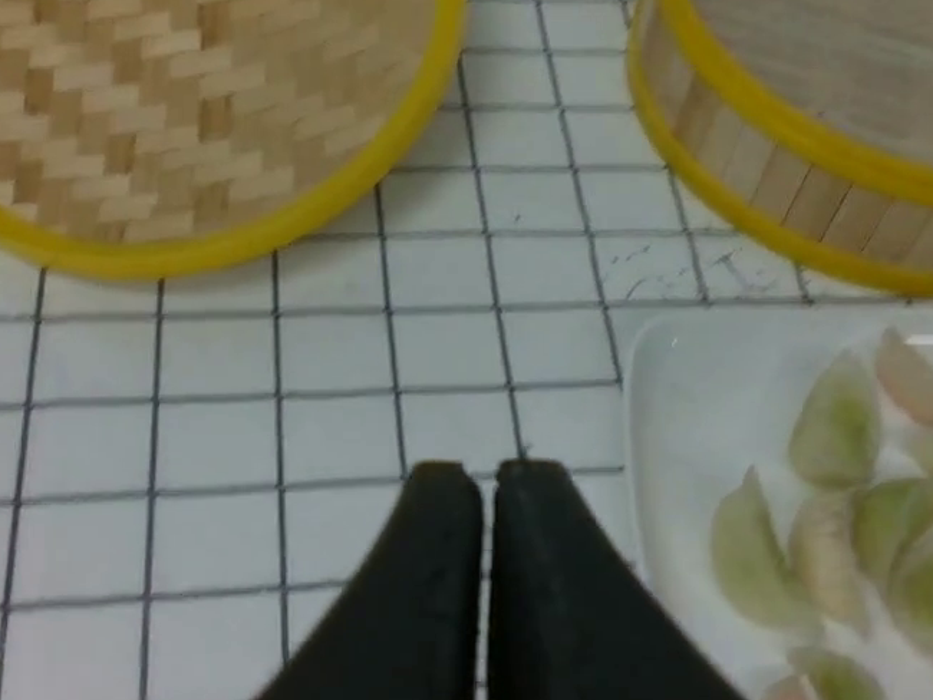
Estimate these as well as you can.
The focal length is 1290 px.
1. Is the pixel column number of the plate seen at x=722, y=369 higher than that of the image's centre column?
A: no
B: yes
B
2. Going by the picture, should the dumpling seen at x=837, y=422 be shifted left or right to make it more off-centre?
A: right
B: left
A
